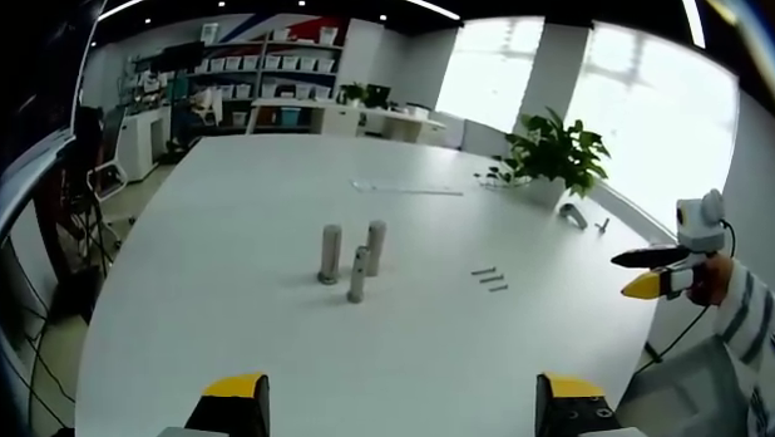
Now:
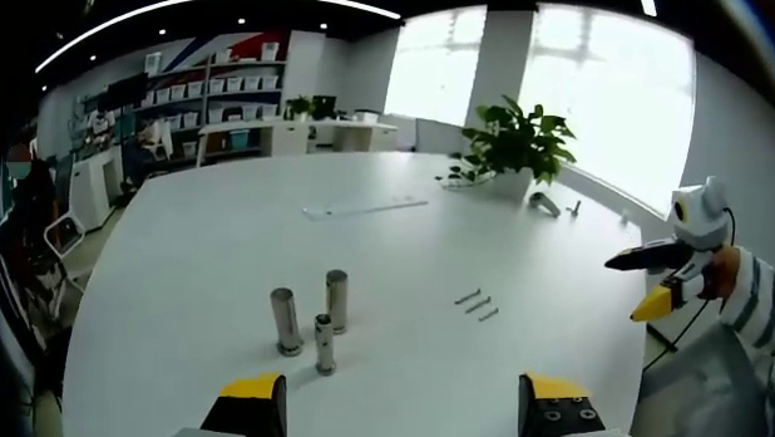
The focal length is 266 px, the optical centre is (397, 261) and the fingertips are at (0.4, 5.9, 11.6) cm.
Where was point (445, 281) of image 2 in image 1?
[467, 257]
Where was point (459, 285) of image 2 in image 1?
[478, 262]
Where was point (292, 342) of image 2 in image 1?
[331, 274]
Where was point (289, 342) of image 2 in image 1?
[328, 273]
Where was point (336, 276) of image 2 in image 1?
[378, 225]
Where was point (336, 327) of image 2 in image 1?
[369, 270]
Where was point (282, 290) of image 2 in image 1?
[333, 227]
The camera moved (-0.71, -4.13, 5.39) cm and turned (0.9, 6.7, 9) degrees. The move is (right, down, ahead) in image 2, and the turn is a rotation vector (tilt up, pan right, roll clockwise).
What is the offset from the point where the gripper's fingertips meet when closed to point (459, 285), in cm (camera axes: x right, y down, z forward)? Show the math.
Match in image 1: (478, 262)
Lens distortion: small
With the camera's turn undone = (478, 262) rotated by (-0.9, -6.7, -9) degrees = (445, 256)
Disparity in y = 256 − 285 = -29 px
Pixels from centre = 256 − 261 = -5 px
Depth = (focal length × move down − pixels from centre × move ahead) ÷ disparity = (266 × (-4.13) − (-5) × 5.39) ÷ (-29) = (-1098.58 − (-26.95)) ÷ (-29) = -1071.63 ÷ (-29) = 37.0 cm
Right of the camera = (x − centre x) × depth ÷ focal length = (459 − 397) × 37.0 ÷ 266 = 8.6 cm
Down from the camera = (y − centre y) × depth ÷ focal length = (285 − 261) × 37.0 ÷ 266 = 3.3 cm
Offset = (right, down, depth) − fingertips = (8.6, 3.3, 37.0) − (0.4, 5.9, 11.6) = (8.2, -2.6, 25.4) cm
Between the fingers? no
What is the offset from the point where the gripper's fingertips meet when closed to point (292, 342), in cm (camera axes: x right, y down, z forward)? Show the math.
Match in image 1: (331, 274)
Lens distortion: too large to triangulate
Depth by eye ≈ 21.7 cm
Right of the camera ≈ -9.4 cm
Down from the camera ≈ 7.2 cm
Offset = (right, down, depth) − fingertips = (-9.4, 7.2, 21.7) − (0.4, 5.9, 11.6) = (-9.8, 1.3, 10.1) cm
Between the fingers? no
